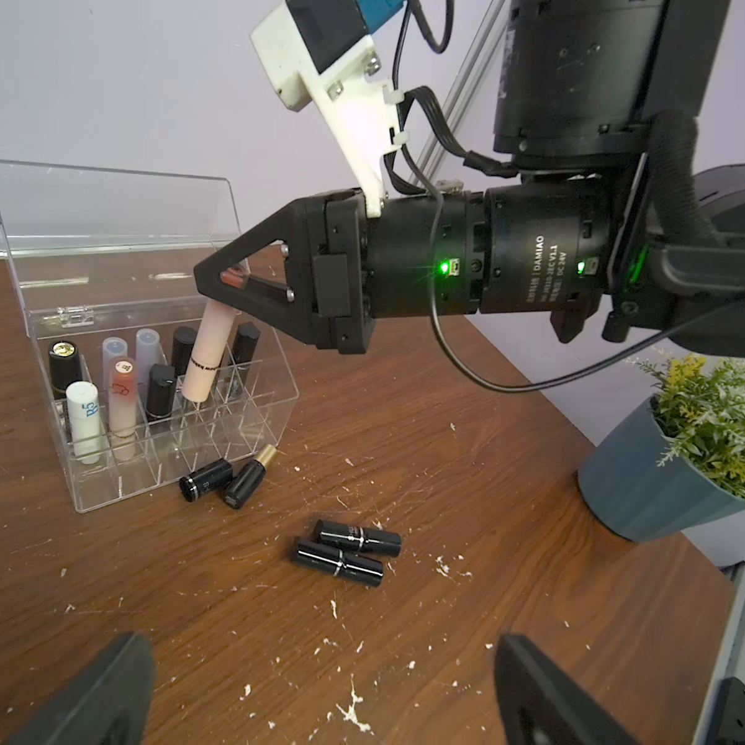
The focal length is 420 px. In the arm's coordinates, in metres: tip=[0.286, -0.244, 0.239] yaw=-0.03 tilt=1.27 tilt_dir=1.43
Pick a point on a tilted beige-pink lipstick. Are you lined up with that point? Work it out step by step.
Tilted beige-pink lipstick: at (207, 362)
Going straight down, the gripper lands: below the picture
Offset right in the picture ~ -0.044 m
Offset up in the picture ~ 0.184 m
Picture right, in the arm's axes = (cos(yaw), sin(yaw)) = (cos(-0.03), sin(-0.03)) = (1.000, -0.030)
Picture up, in the arm's axes = (-sin(yaw), cos(yaw)) = (0.030, 1.000)
Move = offset right * picture right + offset up * picture up = -0.044 * (1.000, -0.030) + 0.184 * (0.030, 1.000) = (-0.038, 0.185) m
Target = tip + move = (0.286, -0.244) + (-0.038, 0.185) = (0.248, -0.059) m
Length of the move = sqrt((-0.038)**2 + 0.185**2) = 0.189 m
Lined up (within 0.02 m)? 0.189 >= 0.02, so no
